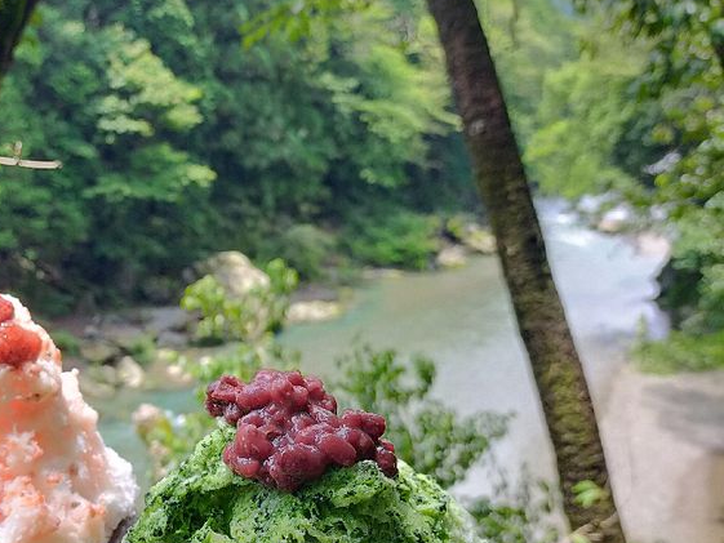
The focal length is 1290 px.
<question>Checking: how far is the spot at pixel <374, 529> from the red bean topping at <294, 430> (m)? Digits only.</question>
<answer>0.045</answer>
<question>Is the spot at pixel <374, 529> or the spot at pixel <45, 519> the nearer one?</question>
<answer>spot at pixel <374, 529></answer>
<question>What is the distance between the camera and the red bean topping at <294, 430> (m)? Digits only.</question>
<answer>0.444</answer>
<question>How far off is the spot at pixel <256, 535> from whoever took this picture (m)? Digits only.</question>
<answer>0.430</answer>
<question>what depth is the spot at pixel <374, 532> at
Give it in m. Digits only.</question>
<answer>0.424</answer>
